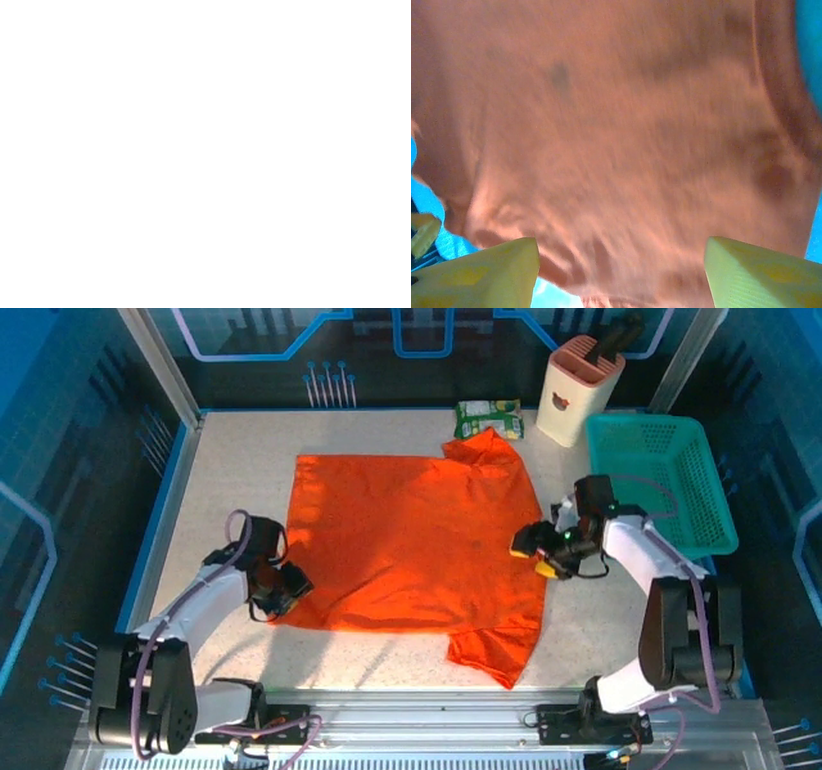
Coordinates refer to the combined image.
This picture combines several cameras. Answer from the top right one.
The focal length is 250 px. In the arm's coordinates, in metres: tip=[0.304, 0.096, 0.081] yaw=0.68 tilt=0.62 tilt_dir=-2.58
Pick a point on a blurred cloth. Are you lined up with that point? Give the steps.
Blurred cloth: at (616, 128)
Where the gripper would land if lowered straight down: (690, 176)
Error right in the image ≈ -0.052 m
Error up in the image ≈ 0.022 m
Image right, in the arm's axes = (cos(yaw), sin(yaw)) = (cos(0.68), sin(0.68)) = (0.778, 0.629)
Image up, in the arm's axes = (-sin(yaw), cos(yaw)) = (-0.629, 0.778)
Move = error right · image right + error up · image up = -0.052 · (0.778, 0.629) + 0.022 · (-0.629, 0.778) = (-0.054, -0.016) m
New position = tip + move = (0.304, 0.096) + (-0.054, -0.016) = (0.250, 0.080) m
Distance to move = √((-0.054)² + (-0.016)²) = 0.056 m
Lined up (within 0.02 m)? 0.056 ≥ 0.02, so no
